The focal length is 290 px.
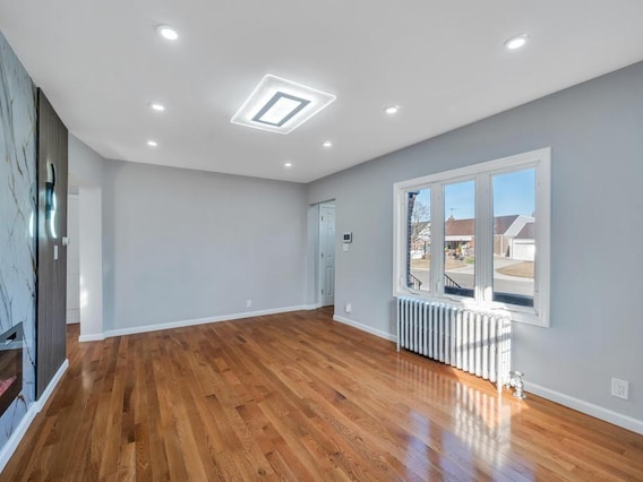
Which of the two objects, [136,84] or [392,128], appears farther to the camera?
[392,128]

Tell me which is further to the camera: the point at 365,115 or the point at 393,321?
the point at 393,321

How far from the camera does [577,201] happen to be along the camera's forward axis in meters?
2.45

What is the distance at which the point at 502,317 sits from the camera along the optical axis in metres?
2.83

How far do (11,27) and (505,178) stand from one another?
3.97 meters

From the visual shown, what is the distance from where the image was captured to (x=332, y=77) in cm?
225

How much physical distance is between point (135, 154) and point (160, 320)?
260cm

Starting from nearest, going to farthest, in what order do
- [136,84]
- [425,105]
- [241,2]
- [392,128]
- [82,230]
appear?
[241,2]
[136,84]
[425,105]
[392,128]
[82,230]

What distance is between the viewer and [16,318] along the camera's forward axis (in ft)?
6.54

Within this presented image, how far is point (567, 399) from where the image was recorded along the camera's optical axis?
2.48m

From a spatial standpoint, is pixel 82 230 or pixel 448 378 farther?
pixel 82 230

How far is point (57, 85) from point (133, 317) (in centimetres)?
336

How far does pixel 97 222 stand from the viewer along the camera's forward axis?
13.6ft

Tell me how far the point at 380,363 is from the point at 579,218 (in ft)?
7.77

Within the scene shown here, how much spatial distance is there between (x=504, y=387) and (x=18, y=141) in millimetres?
4521

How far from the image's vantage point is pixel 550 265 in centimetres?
258

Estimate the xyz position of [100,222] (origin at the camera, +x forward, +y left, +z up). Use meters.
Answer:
(4.16, 3.24, 0.27)

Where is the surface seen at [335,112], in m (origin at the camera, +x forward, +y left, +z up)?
(2.85, -0.14, 1.26)

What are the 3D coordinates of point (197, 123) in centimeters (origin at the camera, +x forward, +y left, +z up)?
(309, 134, 126)

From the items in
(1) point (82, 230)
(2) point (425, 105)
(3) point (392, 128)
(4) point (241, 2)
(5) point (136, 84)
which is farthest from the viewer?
(1) point (82, 230)

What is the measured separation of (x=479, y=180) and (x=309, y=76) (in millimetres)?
2119

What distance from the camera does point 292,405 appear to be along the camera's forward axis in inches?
98.0

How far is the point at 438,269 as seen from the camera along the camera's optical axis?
361 cm
